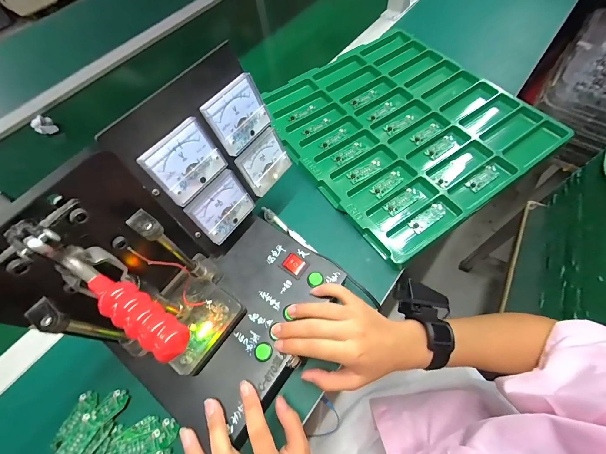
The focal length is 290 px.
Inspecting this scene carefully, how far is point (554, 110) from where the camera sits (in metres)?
0.73

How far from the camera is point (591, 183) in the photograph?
0.60 metres

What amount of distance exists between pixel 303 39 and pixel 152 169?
0.96m

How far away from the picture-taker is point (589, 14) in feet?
2.78

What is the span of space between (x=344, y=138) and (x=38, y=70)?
0.81 meters

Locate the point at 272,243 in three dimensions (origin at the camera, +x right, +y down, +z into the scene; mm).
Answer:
(-38, 20, 353)

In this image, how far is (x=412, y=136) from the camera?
1.587 feet

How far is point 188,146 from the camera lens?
0.899 ft

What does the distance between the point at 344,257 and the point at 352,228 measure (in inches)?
1.70

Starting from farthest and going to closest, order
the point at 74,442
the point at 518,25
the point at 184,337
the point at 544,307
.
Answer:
the point at 518,25
the point at 544,307
the point at 74,442
the point at 184,337

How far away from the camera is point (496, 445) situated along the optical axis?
0.26 m

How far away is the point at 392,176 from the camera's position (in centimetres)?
44.7

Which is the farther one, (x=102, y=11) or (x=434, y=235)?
(x=102, y=11)

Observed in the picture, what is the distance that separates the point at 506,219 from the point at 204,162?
119.3cm

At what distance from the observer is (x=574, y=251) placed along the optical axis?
0.56 meters

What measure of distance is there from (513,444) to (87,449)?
41.1 centimetres

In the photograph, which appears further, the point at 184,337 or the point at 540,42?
the point at 540,42

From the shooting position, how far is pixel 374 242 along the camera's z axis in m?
0.39

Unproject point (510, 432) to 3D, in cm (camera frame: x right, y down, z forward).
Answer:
(18.4, 18.2, 25.4)

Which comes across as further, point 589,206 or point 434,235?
point 589,206

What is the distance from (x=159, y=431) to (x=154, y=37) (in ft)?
2.67

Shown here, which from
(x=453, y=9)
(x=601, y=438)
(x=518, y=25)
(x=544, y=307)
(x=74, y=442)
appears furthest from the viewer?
(x=453, y=9)

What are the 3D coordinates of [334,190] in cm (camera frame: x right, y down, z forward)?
(4.7, -5.4, 42.9)
